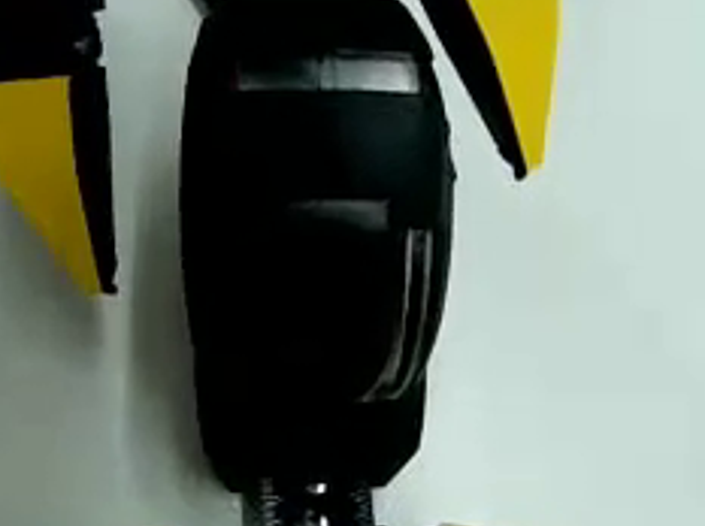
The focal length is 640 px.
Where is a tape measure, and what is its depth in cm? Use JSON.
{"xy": [310, 246], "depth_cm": 9.5}
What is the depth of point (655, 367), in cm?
16.0
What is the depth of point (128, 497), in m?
0.13
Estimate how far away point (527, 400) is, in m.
0.15
